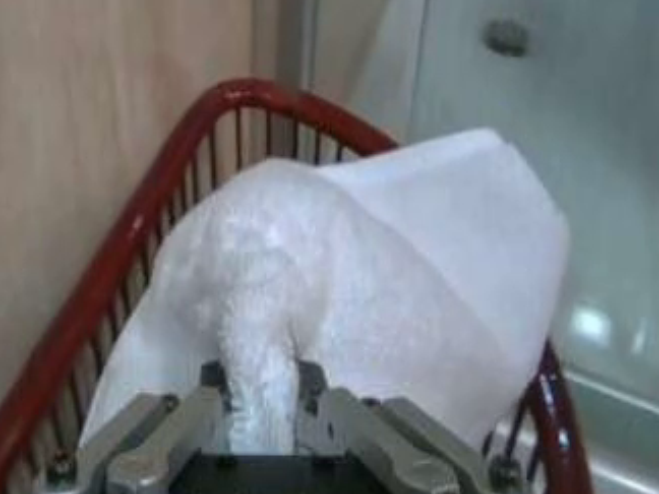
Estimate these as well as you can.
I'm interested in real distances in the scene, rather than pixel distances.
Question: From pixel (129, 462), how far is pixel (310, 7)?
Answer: 36.4 centimetres

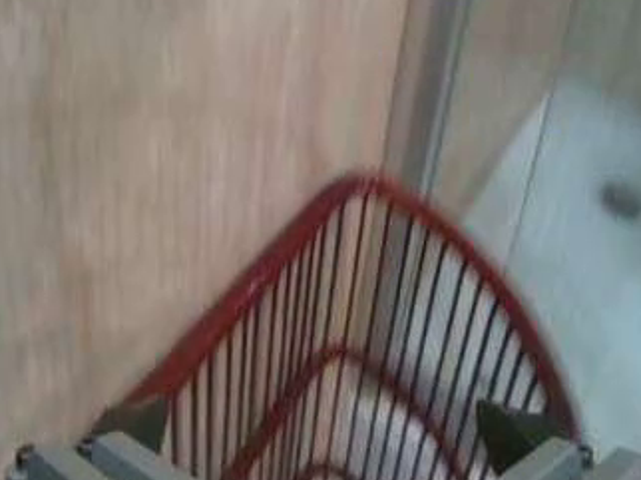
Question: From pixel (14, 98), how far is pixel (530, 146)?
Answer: 41.2 centimetres

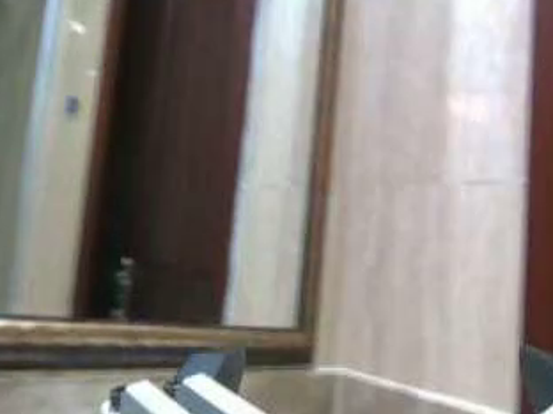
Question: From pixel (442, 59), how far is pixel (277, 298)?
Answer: 48.5 centimetres

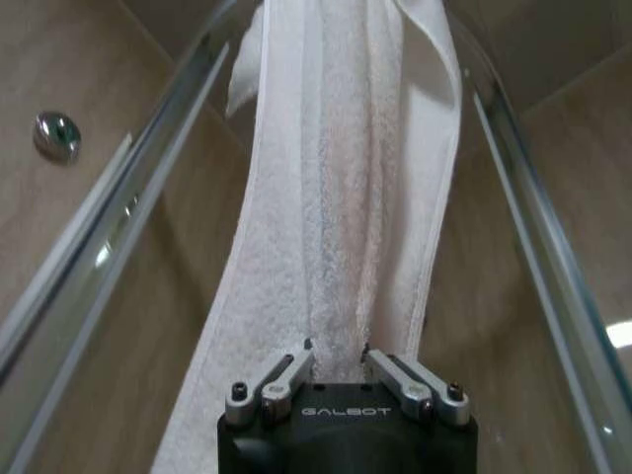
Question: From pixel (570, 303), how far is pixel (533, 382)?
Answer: 42.4 centimetres

